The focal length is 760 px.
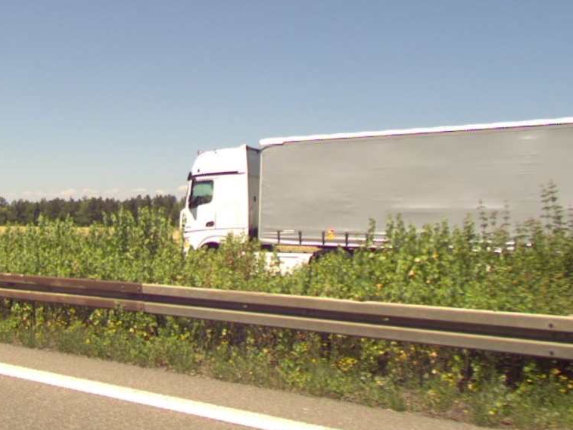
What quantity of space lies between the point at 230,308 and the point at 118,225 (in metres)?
2.65

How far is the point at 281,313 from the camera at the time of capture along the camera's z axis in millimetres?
6910

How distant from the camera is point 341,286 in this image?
7648 millimetres

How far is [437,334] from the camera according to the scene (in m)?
6.25

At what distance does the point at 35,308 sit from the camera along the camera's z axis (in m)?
10.0

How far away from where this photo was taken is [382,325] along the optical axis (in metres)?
6.45

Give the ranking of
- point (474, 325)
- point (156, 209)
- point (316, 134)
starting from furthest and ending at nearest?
1. point (316, 134)
2. point (156, 209)
3. point (474, 325)

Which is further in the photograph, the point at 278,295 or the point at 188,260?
the point at 188,260

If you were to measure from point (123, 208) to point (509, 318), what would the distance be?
5114mm

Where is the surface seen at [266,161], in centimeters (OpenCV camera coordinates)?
(-62, -146, 2152)

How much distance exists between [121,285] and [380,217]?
2748 millimetres

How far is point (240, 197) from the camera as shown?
862 inches

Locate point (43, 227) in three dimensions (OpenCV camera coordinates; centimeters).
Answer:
(-340, 17, 1024)

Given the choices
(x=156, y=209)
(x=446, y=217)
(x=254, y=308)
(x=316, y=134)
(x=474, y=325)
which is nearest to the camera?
(x=474, y=325)

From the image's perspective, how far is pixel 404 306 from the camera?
252 inches

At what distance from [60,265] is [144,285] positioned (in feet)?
4.64

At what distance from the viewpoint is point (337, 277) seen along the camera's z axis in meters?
7.91

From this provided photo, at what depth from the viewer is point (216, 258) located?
9163 millimetres

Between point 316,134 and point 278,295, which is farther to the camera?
point 316,134

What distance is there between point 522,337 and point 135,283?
4.06m

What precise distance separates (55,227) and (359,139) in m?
10.6

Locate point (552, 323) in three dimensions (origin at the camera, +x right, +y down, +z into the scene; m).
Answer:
(1.79, 0.74, 5.86)

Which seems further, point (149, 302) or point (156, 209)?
point (156, 209)
